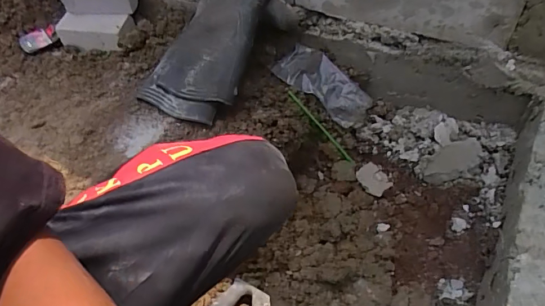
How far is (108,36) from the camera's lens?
1149 millimetres

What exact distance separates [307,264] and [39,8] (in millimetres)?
1049

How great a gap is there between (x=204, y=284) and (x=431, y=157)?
656mm

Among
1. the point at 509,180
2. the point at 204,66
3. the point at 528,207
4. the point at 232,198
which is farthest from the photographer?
the point at 204,66

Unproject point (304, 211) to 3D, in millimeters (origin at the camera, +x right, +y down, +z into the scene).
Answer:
(71, 130, 954)

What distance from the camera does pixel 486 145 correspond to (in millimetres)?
958

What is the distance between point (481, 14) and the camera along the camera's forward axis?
0.856 m

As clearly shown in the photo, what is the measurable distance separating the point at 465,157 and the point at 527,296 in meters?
0.358

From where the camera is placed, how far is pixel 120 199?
43.8 cm

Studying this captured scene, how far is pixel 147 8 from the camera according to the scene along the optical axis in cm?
119.1

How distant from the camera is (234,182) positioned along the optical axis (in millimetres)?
443

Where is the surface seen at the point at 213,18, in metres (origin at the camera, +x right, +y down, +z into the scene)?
(-0.137, -0.313, 0.992)

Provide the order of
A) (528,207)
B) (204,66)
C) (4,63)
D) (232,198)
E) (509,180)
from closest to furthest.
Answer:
(232,198)
(528,207)
(509,180)
(204,66)
(4,63)

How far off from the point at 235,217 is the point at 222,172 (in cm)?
5.0

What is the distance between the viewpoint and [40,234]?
32.0cm

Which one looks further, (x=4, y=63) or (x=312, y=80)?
(x=4, y=63)

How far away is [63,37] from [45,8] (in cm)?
14.0

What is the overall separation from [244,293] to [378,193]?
1.281 feet

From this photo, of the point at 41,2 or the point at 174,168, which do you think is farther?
the point at 41,2

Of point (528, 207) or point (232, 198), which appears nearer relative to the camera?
point (232, 198)

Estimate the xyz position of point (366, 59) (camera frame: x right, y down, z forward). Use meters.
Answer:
(0.224, -0.224, 1.022)

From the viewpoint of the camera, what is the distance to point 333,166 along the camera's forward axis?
1024 mm

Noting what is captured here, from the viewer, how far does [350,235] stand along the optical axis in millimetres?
904
